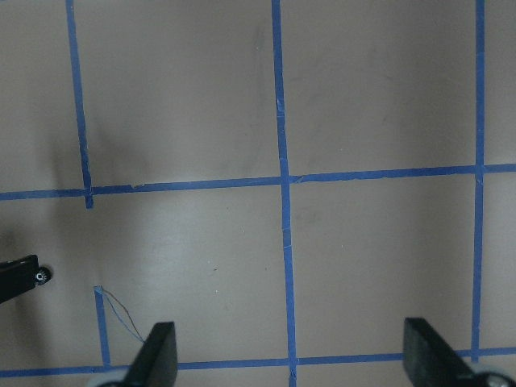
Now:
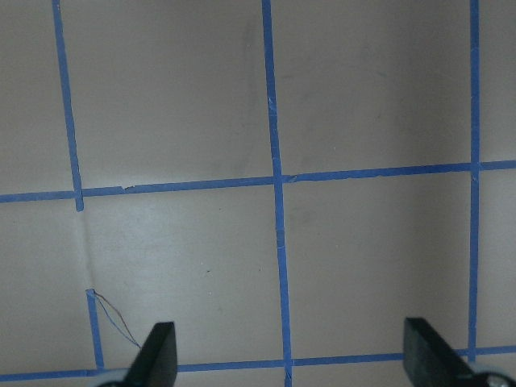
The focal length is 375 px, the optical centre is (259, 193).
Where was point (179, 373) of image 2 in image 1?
[182, 372]
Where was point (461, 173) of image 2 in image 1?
[466, 176]
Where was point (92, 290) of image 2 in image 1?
[100, 287]
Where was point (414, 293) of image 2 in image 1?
[418, 293]
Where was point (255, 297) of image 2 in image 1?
[261, 296]
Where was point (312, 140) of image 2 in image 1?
[319, 142]
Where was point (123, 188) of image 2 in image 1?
[133, 186]
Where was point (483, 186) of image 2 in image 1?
[487, 189]
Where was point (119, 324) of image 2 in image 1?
[126, 321]
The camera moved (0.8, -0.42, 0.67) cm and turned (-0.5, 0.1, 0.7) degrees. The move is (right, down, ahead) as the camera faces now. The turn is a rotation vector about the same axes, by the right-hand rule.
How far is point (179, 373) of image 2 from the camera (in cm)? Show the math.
Match in image 1: (182, 372)
Lens distortion: small
Without the rotation = (182, 372) rotated by (0.5, -0.1, -0.7) degrees = (184, 369)
Shift in x = 184 - 179 = 5 px, too small to triangulate
Depth by eye: about 49.4 cm
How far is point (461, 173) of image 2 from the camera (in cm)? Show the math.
Match in image 1: (466, 176)
Lens distortion: small
Without the rotation = (466, 176) rotated by (0.5, -0.1, -0.7) degrees = (465, 170)
Shift in x = 465 - 461 = 4 px, too small to triangulate
Depth by eye: about 45.4 cm
